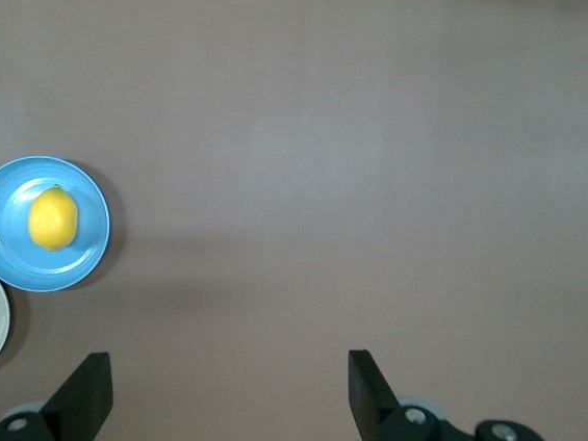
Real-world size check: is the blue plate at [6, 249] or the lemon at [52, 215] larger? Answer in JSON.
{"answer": "blue plate"}

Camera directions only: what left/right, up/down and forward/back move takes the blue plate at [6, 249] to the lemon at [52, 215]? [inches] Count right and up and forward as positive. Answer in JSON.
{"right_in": 3.8, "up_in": 2.0, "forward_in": -2.0}

